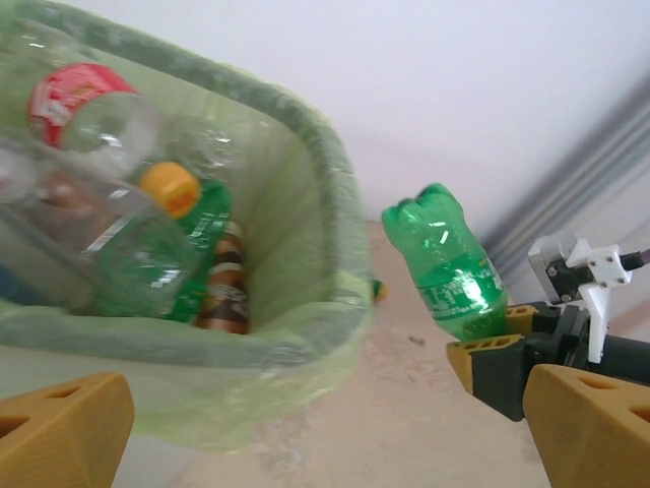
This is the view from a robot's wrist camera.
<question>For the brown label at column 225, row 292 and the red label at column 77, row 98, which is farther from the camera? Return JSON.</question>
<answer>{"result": "brown label"}</answer>
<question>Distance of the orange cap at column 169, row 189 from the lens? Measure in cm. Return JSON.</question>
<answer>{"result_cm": 20.7}</answer>
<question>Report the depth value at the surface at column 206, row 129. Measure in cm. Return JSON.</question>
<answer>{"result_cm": 31.7}</answer>
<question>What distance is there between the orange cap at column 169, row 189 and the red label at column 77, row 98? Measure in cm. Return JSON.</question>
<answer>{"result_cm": 7.0}</answer>
